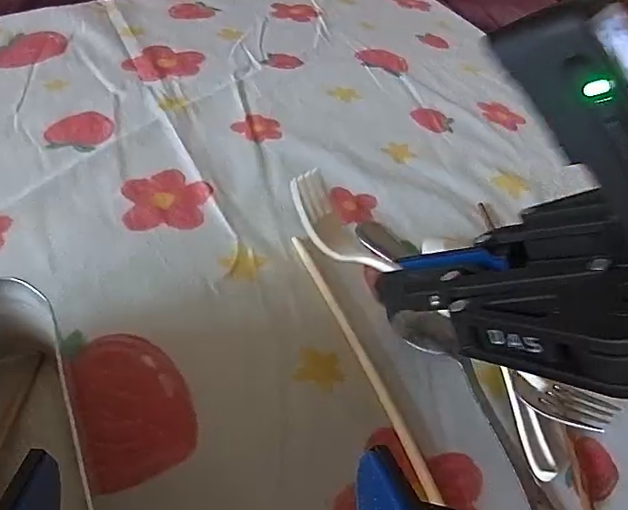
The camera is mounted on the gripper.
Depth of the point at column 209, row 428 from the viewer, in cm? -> 22.3 cm
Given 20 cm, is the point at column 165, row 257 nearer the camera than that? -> no
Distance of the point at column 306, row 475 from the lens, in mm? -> 217 mm
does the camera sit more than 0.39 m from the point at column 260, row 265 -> no
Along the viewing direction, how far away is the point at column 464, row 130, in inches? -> 16.8 in
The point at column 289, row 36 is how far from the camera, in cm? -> 50.2 cm
